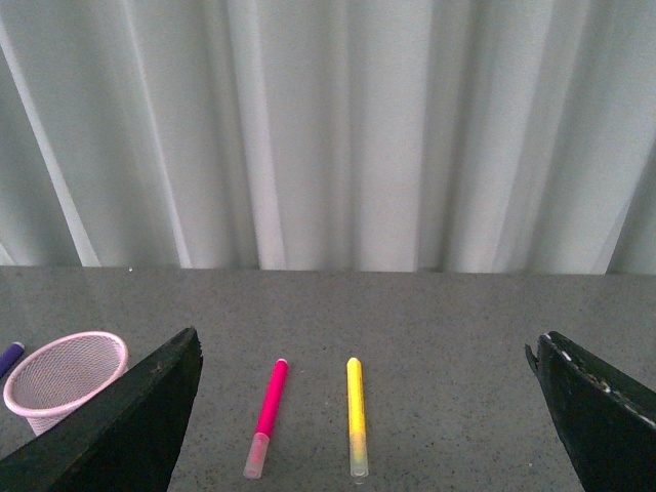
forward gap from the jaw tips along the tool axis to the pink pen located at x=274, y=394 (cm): 21.5
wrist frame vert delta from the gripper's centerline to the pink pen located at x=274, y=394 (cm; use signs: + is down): 27.0
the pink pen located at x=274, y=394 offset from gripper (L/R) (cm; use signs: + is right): -6.5
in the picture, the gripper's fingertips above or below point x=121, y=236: below
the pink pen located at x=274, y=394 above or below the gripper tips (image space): below
